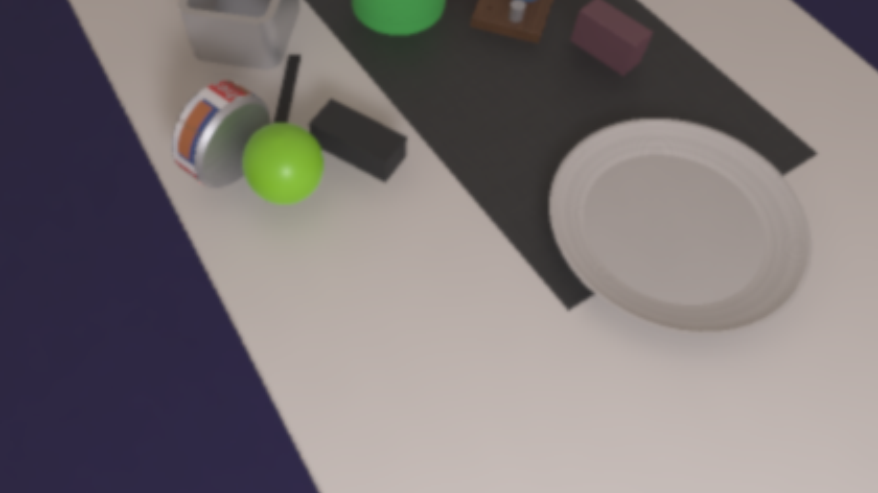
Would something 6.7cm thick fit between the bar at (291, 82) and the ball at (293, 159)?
nope
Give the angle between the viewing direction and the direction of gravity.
~31 deg
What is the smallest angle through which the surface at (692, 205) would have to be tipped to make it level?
~0 deg
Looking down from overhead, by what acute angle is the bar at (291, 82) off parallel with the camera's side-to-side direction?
~87 deg
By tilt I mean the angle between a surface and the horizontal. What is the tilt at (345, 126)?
~1 deg
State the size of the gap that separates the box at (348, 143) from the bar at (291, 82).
~2.7cm
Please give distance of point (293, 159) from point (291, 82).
~14.6cm
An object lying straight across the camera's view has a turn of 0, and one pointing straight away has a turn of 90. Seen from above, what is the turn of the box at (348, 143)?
~31 deg
